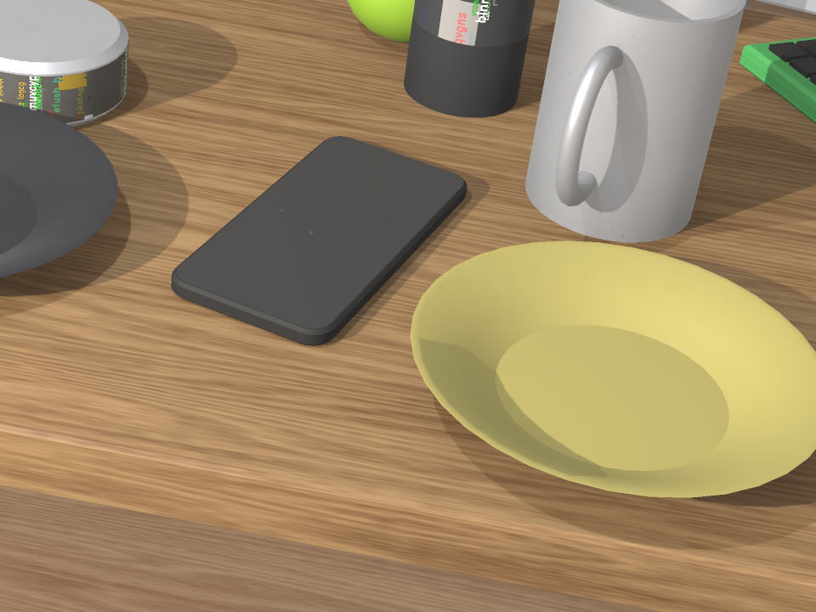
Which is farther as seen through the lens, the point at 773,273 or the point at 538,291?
the point at 773,273

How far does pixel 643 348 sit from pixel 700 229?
11.6 cm

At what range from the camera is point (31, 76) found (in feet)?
2.542

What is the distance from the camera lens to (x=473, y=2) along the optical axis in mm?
823

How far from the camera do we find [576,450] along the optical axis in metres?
0.640

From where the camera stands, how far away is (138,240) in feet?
2.390

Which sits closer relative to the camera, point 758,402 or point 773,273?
point 758,402

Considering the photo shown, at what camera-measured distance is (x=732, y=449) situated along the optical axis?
25.47 inches

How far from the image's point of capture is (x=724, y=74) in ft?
2.465

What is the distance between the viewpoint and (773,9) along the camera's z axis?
11.310ft

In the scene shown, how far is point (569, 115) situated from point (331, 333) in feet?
0.453

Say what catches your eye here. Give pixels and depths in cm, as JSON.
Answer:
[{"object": "plate", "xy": [619, 368], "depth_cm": 68.7}]

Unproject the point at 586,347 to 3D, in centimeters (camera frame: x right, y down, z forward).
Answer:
(7.3, 1.7, 69.7)

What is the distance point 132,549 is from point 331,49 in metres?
1.141

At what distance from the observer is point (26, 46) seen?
2.583 feet

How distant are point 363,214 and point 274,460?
0.167 meters

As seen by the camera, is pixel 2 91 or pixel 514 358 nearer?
pixel 514 358

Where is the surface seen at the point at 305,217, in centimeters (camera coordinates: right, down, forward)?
(-4.5, -3.9, 74.5)
